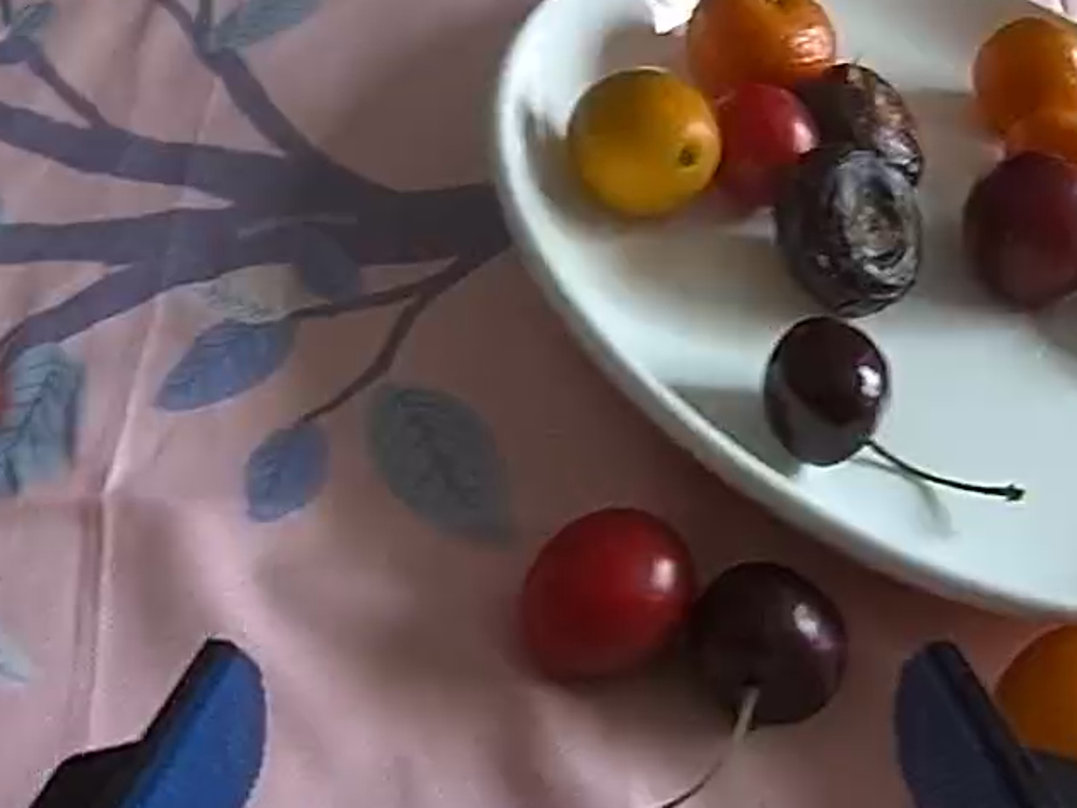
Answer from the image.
> How wide must the gripper open to fit around the red tomato at pixel [607, 591]?
3.1 cm wide.
> What is the true 3D distance from the dark wrinkled passion fruit at pixel [845, 214] to the red tomato at pixel [607, 591]?
I get 11.3 cm.
